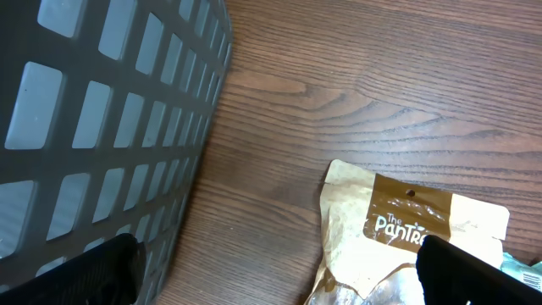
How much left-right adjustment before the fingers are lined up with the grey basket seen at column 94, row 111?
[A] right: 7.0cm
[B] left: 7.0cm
B
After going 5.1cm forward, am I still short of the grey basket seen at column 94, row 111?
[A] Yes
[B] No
B
